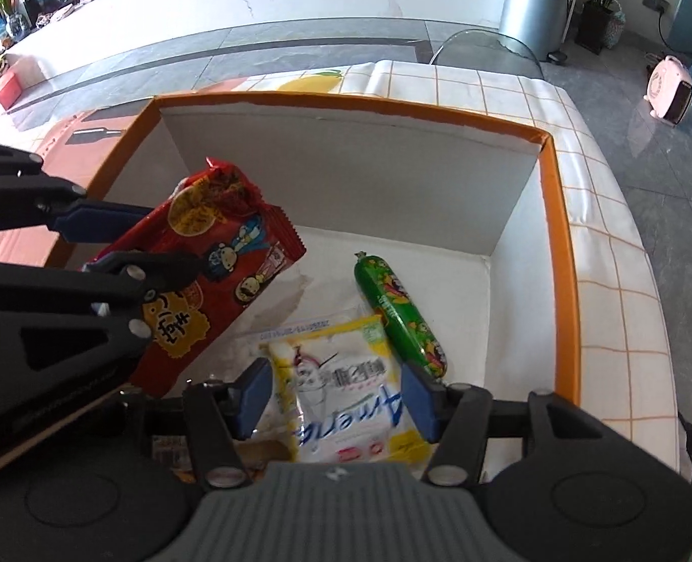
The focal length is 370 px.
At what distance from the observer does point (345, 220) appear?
0.24 metres

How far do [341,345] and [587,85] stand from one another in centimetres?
144.0

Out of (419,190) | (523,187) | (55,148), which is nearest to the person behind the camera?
(523,187)

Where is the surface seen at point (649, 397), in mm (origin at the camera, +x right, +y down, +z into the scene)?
(210, 81, 189)

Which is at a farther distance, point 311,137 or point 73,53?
point 73,53

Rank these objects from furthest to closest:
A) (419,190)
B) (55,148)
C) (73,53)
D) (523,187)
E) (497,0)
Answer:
(73,53), (497,0), (55,148), (419,190), (523,187)

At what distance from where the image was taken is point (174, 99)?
0.17 metres

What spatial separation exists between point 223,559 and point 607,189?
36.9cm

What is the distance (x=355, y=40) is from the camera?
3.731 feet

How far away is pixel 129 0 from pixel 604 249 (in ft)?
5.89

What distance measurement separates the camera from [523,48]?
107.6cm

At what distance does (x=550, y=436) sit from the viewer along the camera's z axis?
0.211ft

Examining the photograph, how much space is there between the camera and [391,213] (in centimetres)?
22.9

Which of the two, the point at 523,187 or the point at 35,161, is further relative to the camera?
the point at 523,187

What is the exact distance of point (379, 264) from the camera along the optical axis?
0.705ft

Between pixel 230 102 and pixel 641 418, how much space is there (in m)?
0.31

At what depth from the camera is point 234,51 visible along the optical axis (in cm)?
115.6

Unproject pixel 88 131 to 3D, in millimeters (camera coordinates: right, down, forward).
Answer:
(-304, -177, 345)

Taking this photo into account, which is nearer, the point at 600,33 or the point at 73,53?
the point at 600,33

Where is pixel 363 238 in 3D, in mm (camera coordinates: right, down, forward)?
(12, -29, 254)

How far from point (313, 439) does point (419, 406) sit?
0.04 meters

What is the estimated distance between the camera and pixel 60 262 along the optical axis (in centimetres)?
12.7

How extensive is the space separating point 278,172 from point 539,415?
0.19 m
